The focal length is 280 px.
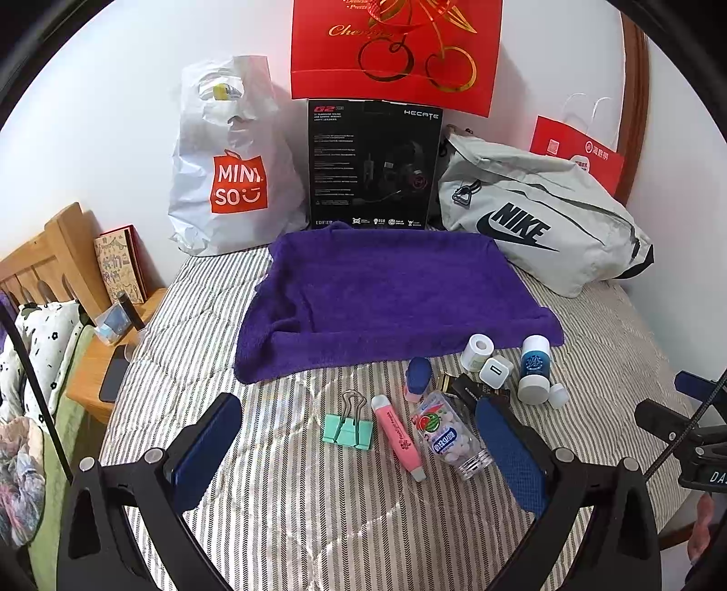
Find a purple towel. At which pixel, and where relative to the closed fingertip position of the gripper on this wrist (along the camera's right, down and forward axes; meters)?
(391,296), offset (0.041, -0.059, 0.227)

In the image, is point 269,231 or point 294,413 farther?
point 269,231

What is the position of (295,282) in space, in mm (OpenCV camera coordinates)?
(-84, -42, 358)

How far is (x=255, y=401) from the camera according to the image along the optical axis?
0.824ft

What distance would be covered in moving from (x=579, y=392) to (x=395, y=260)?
1.054 feet

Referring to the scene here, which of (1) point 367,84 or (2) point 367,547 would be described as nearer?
(2) point 367,547

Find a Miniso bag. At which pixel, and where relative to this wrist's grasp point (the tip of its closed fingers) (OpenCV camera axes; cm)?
(232, 173), offset (-17.6, -23.0, 18.9)

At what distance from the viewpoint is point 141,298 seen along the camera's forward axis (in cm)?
58.4

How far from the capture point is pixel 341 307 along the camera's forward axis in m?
0.339

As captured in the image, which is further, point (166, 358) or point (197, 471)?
point (166, 358)

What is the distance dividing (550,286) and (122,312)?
0.892 meters

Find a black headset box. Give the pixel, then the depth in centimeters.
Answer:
(375, 166), 40.5 centimeters

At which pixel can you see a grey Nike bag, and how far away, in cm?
(536, 218), 35.5 cm

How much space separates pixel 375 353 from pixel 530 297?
0.731ft

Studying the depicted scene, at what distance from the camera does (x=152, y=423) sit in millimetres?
217

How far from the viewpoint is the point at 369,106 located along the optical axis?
33.1cm

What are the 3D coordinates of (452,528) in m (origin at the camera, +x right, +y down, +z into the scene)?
(0.075, 0.172, 0.168)

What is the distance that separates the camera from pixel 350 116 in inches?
13.48

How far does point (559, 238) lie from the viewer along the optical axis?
0.338m

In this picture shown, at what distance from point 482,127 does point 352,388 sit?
1.729 feet

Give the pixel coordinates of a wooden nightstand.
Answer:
(92, 371)

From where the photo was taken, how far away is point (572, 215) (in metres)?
0.320
